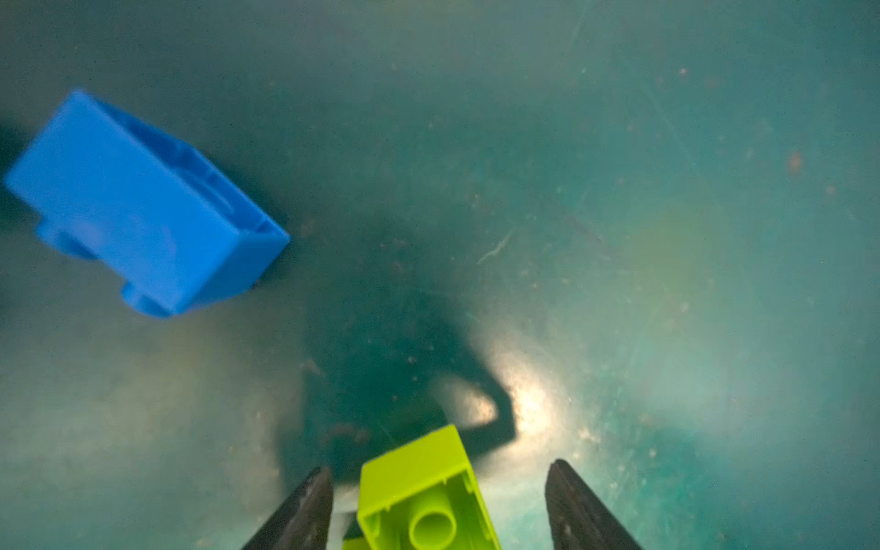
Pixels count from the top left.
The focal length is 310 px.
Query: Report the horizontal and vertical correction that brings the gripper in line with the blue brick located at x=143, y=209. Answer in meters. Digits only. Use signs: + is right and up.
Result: -0.052, 0.076
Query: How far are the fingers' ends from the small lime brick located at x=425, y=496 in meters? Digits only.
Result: 0.007
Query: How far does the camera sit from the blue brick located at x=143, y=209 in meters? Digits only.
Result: 0.055
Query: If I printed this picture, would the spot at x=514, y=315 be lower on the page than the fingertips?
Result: no
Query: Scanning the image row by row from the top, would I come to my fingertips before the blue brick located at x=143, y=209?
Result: no
